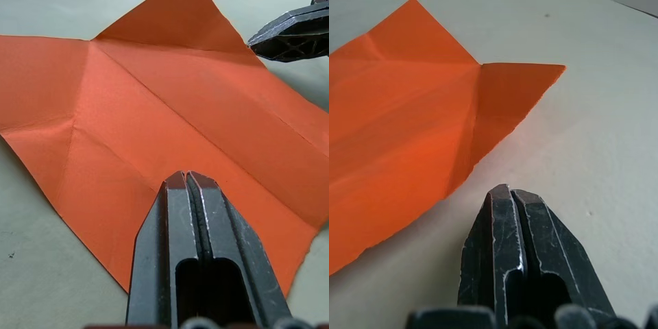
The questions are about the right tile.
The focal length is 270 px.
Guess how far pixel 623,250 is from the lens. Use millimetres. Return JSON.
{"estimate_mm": 102}
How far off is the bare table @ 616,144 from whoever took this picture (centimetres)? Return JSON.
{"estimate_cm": 13}
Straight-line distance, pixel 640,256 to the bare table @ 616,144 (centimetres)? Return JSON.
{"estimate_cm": 6}
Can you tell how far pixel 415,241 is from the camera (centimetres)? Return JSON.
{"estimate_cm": 10}
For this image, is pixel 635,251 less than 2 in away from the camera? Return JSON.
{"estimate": false}
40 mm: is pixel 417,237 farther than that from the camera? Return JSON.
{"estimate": true}
